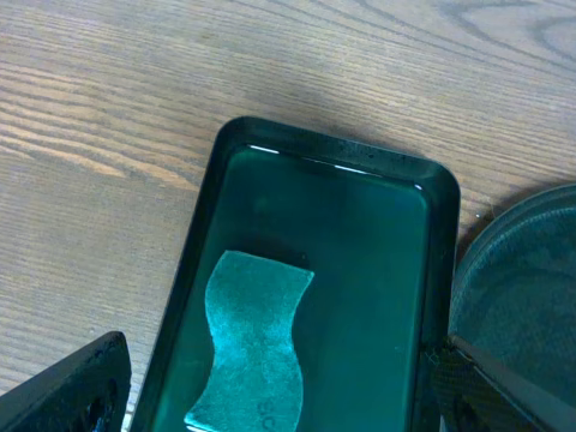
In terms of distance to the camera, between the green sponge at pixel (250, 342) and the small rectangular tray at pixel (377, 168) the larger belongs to the small rectangular tray.
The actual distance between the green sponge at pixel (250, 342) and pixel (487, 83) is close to 13.1 inches.
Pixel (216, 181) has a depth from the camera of 12.2 inches.
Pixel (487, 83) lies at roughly 15.1 inches from the camera.
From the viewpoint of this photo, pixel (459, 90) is 14.8 inches away.
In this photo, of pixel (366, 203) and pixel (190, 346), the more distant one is pixel (366, 203).
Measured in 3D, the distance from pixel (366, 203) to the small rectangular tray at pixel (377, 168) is 1.2 inches.
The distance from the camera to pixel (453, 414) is 3.4 inches.
